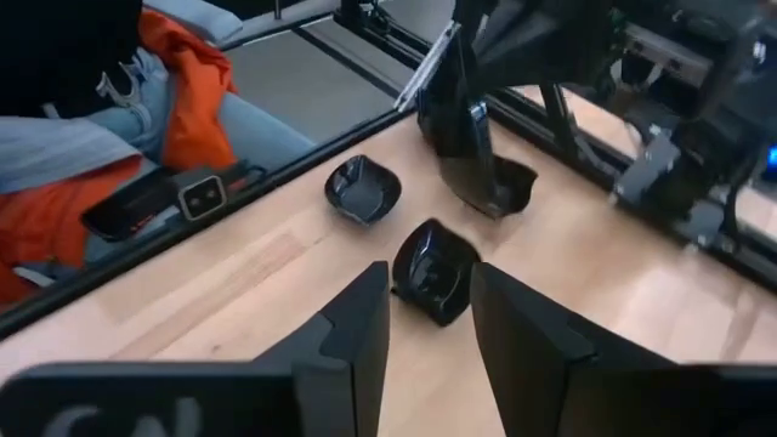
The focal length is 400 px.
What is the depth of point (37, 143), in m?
0.539
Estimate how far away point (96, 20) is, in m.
0.604
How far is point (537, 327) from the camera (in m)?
0.068
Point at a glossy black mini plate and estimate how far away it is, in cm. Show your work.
Location: (362, 188)
Opposite edges: (334, 171), (390, 208)
Apparent size = √((390 - 334)² + (208 - 171)²) = 67 px
True size ≈ 8.3 cm
Distance = focal length · true size / apparent size = 400 · 8.3 / 67 = 49.6 cm
